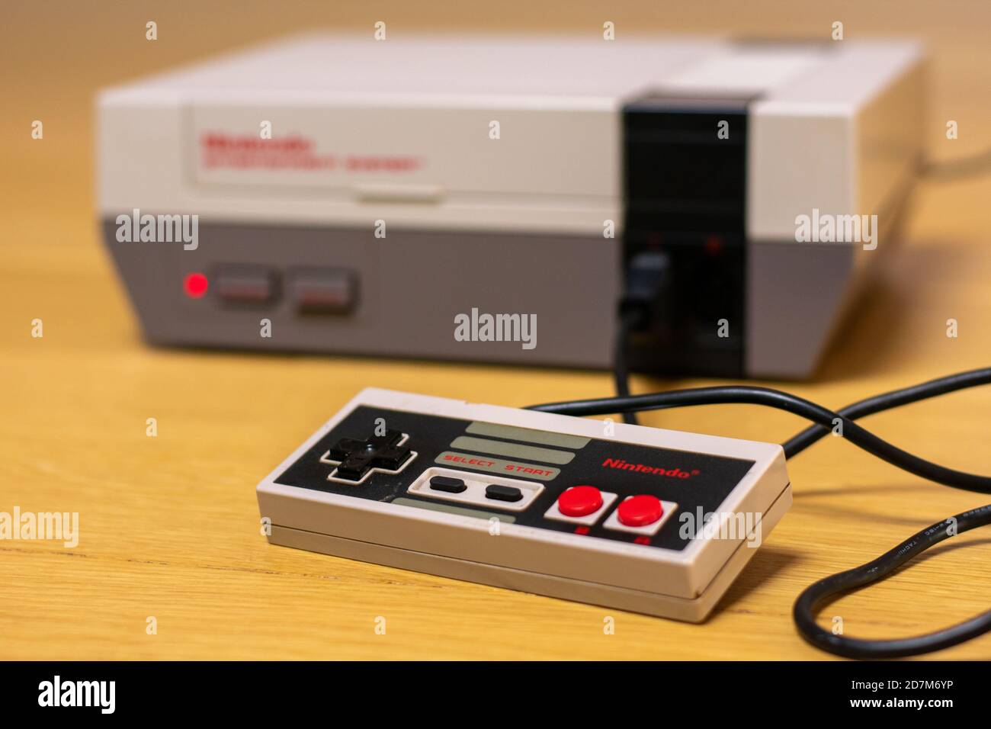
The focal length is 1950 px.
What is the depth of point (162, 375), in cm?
64.1
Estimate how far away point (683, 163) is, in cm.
59.6
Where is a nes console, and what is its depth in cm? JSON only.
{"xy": [514, 194], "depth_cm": 61.4}
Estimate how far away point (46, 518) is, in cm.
52.9
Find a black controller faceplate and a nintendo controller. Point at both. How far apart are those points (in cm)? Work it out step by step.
Black controller faceplate: pixel (573, 473), depth: about 49.3 cm
Nintendo controller: pixel (531, 500), depth: about 48.4 cm
Offset in the image plane: about 1.2 cm
Depth offset = 49.3 - 48.4 = 0.9 cm
Total distance = sqrt(offset in the image plane^2 + depth offset^2) = sqrt(1.2^2 + 0.9^2) = 1.5 cm
